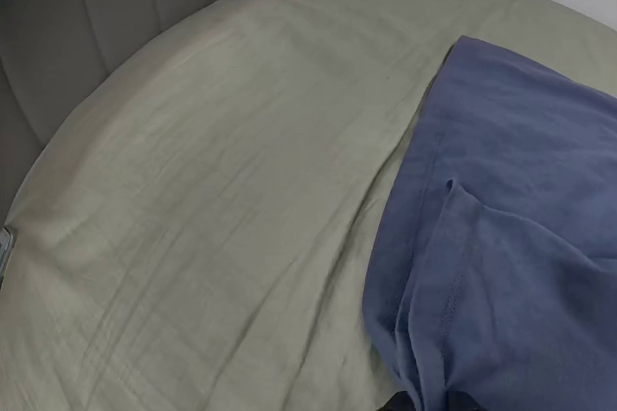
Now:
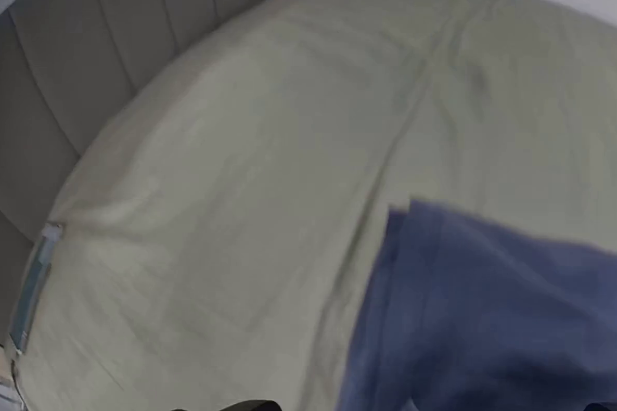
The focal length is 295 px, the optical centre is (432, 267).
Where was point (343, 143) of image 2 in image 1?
[310, 163]
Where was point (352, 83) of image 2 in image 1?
[335, 79]
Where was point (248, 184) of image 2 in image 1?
[188, 214]
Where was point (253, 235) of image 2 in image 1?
[186, 291]
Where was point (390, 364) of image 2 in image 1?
out of view
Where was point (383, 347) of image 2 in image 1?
out of view
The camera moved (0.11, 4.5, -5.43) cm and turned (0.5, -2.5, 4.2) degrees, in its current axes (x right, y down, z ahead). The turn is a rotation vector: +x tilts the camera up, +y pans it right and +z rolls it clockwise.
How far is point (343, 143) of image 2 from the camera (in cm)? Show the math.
Match in image 1: (310, 163)
Lens distortion: too large to triangulate
Estimated depth ≈ 22.2 cm
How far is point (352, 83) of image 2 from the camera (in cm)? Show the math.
Match in image 1: (335, 79)
Lens distortion: too large to triangulate
Estimated depth ≈ 26.6 cm
